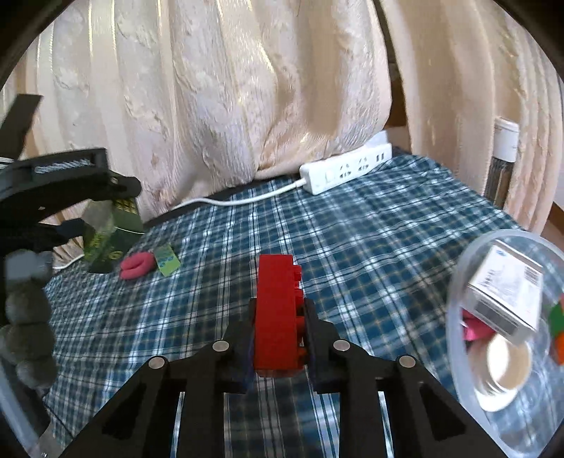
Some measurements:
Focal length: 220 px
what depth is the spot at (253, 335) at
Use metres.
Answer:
0.09 metres.
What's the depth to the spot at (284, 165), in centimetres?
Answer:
36 centimetres.
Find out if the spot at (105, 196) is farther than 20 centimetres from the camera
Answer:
No.
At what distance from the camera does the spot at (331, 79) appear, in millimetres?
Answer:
243 millimetres.
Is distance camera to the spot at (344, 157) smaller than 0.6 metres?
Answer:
Yes.
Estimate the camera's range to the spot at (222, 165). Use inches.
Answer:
14 inches.
